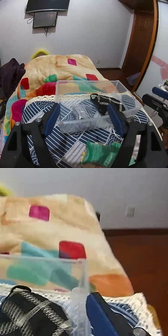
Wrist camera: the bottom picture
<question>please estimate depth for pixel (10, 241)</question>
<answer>54.0 cm</answer>
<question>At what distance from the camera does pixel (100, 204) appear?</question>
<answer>165.9 cm</answer>
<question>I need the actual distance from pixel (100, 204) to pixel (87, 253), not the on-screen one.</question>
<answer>117.7 cm</answer>
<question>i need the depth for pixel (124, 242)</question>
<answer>177.4 cm</answer>
